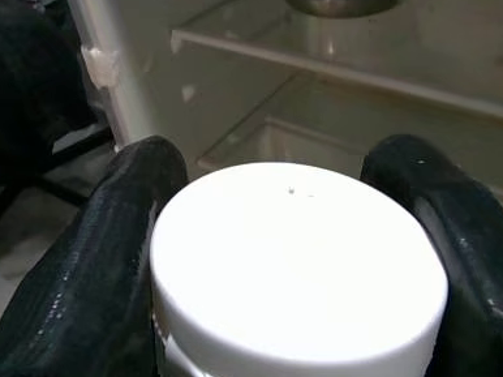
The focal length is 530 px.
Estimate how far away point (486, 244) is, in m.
0.063
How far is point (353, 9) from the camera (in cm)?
51.5
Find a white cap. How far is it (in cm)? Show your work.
Pixel: (296, 278)
Edges: (154, 305), (446, 305)
Span in pixels = 446 - 154 = 292 px
Actual span ≈ 3.4 cm
Distance = focal length × actual span / span in pixels = 530 × 3.4 / 292 = 6.2 cm
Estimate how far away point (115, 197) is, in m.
0.072
